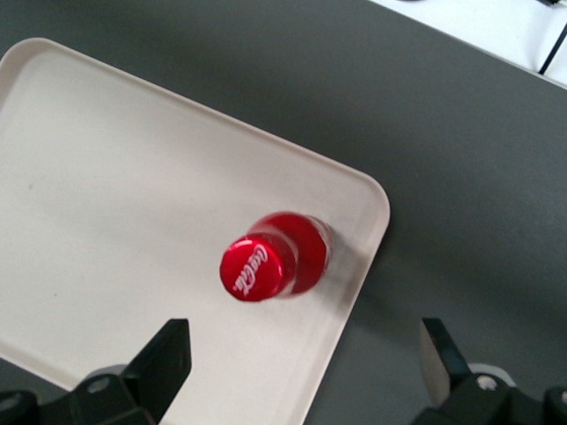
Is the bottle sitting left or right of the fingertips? Left.
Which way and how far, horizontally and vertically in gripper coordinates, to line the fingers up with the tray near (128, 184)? 6.6 inches to the left, 1.4 inches up.
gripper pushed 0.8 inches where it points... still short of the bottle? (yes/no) Yes.
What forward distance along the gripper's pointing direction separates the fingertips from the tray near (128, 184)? About 7.9 inches.
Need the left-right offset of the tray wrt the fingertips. 6.6 inches to the left.
